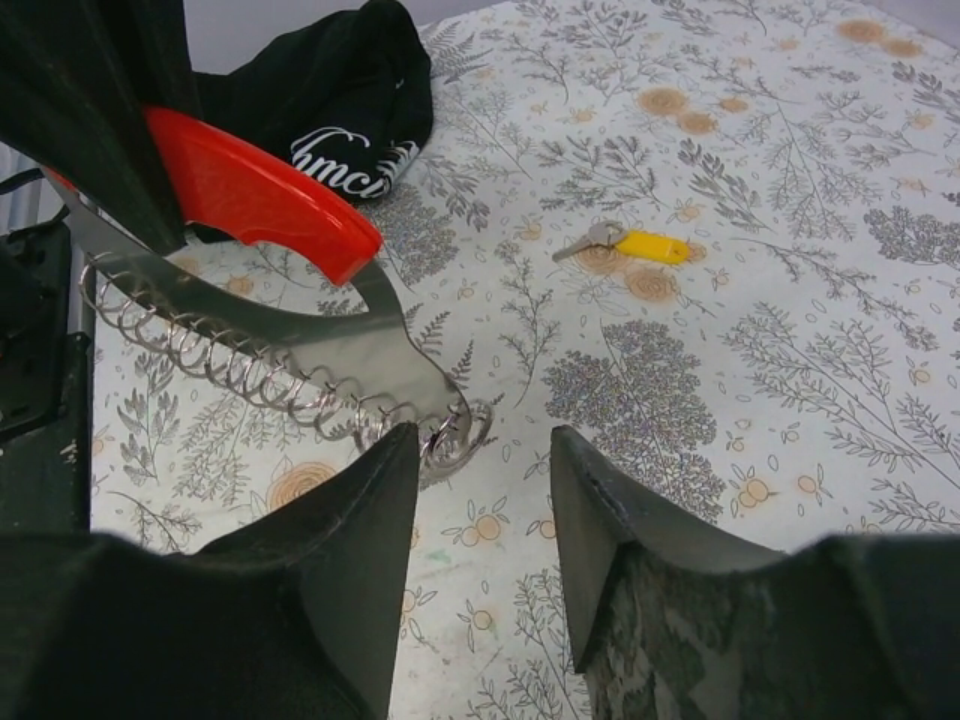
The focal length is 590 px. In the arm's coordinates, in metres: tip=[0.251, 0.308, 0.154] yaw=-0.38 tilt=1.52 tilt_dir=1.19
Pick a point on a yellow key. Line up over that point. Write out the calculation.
Yellow key: at (648, 246)
Where the gripper would land: (520, 600)
Error right in the image ≈ 0.091 m
Error up in the image ≈ 0.215 m
Image right, in the arm's axes = (cos(yaw), sin(yaw)) = (cos(-0.38), sin(-0.38)) = (0.929, -0.371)
Image up, in the arm's axes = (-sin(yaw), cos(yaw)) = (0.371, 0.929)
Move = error right · image right + error up · image up = 0.091 · (0.929, -0.371) + 0.215 · (0.371, 0.929) = (0.164, 0.166) m
Goal = tip + move = (0.251, 0.308) + (0.164, 0.166) = (0.415, 0.474) m
Distance to move = √(0.164² + 0.166²) = 0.233 m
Lined up already (within 0.02 m)? 0.233 ≥ 0.02, so no
